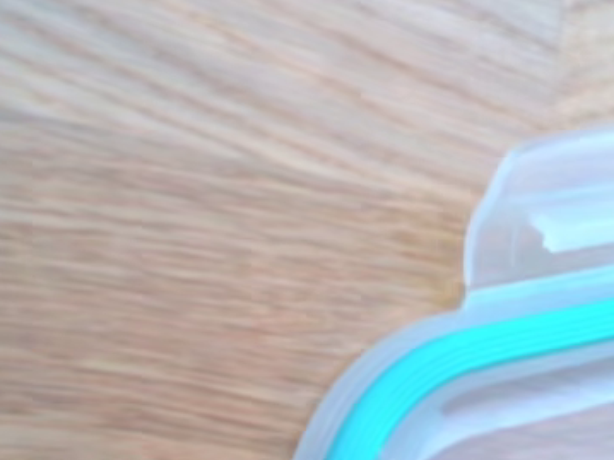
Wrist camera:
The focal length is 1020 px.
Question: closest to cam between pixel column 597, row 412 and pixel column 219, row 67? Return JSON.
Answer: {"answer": "pixel column 219, row 67"}

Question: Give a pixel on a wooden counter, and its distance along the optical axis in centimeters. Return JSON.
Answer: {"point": [47, 144], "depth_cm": 14}

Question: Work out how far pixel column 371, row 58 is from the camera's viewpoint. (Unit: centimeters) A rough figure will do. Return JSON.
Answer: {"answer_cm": 17}

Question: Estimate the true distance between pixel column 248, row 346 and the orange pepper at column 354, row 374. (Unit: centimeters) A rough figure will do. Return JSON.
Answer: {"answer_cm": null}

